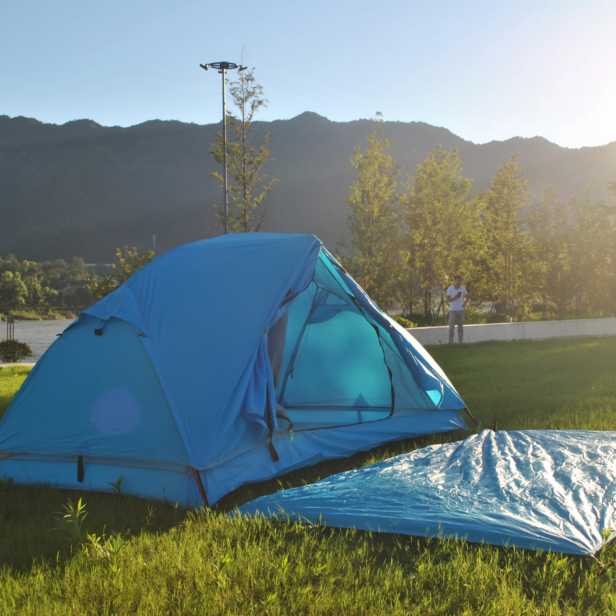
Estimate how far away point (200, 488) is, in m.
3.568
